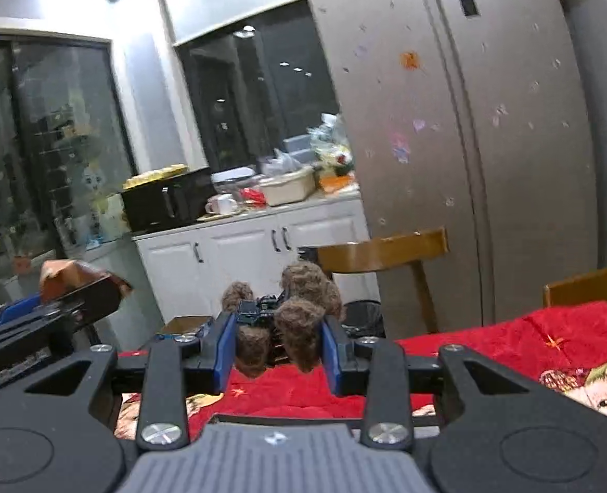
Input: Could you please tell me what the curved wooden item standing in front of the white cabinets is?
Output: A wooden chair
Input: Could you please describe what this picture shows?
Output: A gripper holds a brown fuzzy object above a table with a red cloth, with wooden chairs, white cabinets, a cluttered countertop and dark windows in the background.
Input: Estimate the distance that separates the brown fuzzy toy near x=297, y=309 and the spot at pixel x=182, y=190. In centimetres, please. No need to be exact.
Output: 202
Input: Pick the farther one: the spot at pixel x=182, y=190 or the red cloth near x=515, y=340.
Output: spot at pixel x=182, y=190
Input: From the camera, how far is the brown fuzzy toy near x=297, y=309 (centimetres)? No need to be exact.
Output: 14
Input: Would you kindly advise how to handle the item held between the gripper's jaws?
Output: Hold it gently but securely
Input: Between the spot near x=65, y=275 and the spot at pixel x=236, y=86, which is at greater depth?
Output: spot at pixel x=236, y=86
